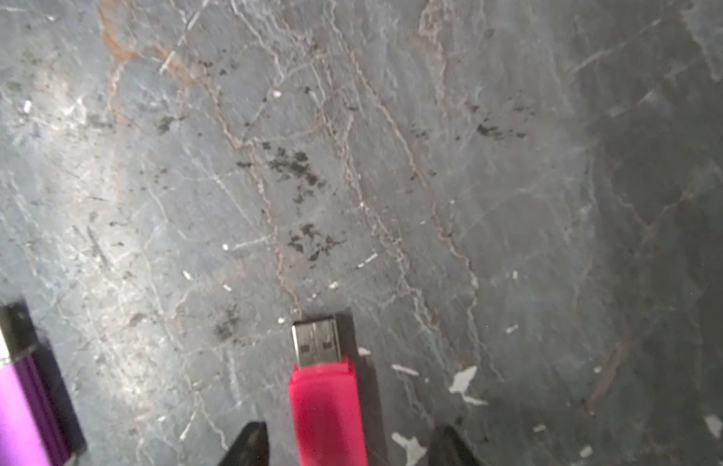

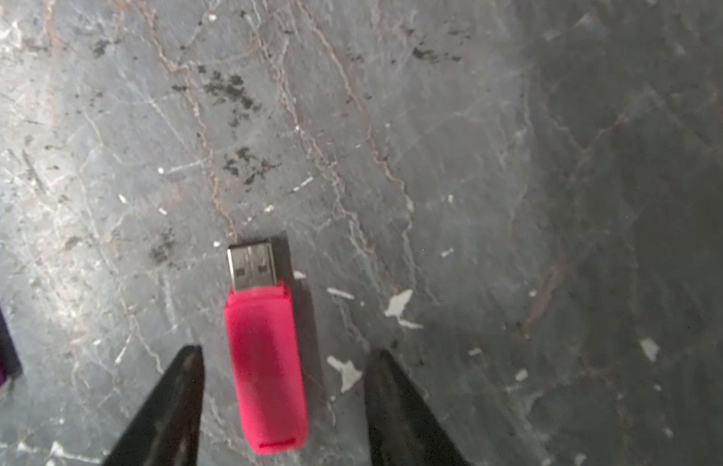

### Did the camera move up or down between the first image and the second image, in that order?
down

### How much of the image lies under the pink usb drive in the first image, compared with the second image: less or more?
less

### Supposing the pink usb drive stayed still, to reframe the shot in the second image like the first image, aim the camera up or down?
up

